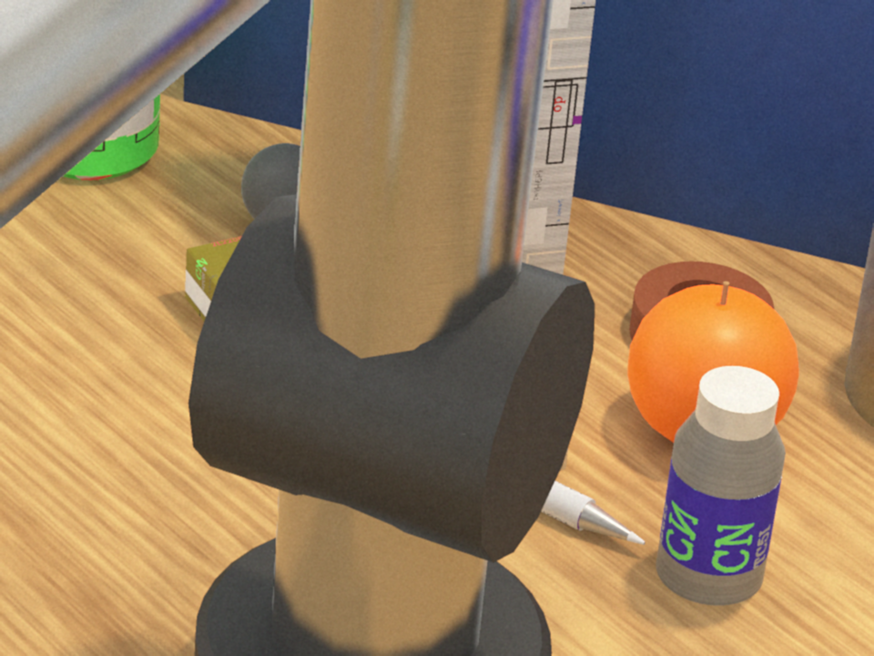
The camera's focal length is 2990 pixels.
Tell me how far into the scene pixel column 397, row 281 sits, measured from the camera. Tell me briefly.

Pixel column 397, row 281 sits about 3.1 ft away.

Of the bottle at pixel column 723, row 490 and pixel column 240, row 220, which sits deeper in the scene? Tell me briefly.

pixel column 240, row 220

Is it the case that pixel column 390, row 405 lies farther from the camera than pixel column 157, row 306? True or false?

False.

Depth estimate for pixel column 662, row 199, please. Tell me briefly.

Roughly 4.5 ft.

